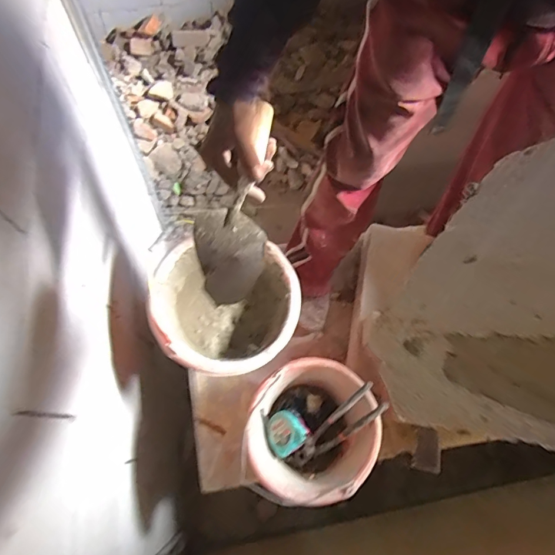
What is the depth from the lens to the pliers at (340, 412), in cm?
81.2
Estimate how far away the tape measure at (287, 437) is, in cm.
85.1
